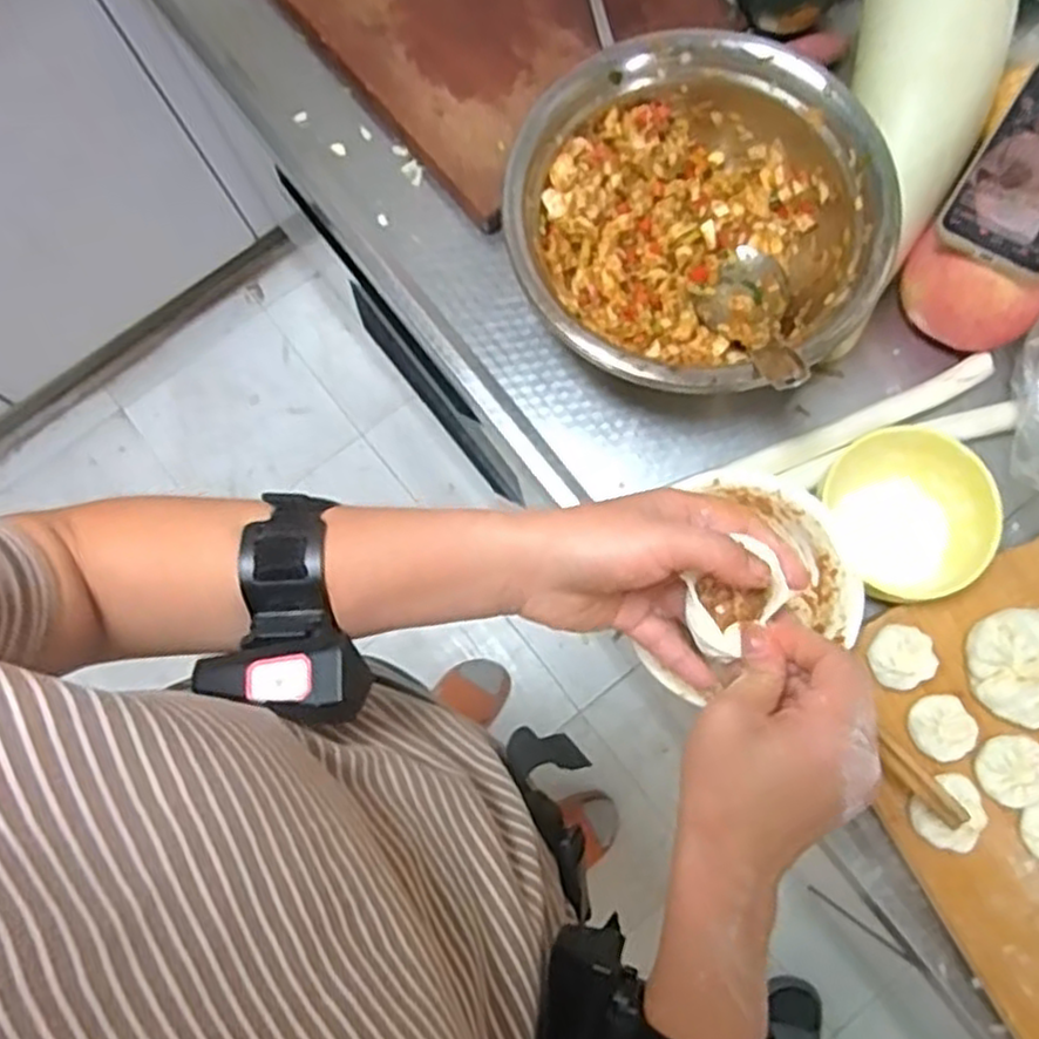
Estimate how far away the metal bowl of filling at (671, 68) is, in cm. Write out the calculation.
Opposite edges: (501, 210), (899, 210)
Real size ≈ 27.9 cm
Size in the image = 899 − 501 = 398 px
Focal length ≈ 840 px
Distance from the camera = focal length × real size / size in the image = 840 × 27.9 / 398 = 58.9 cm
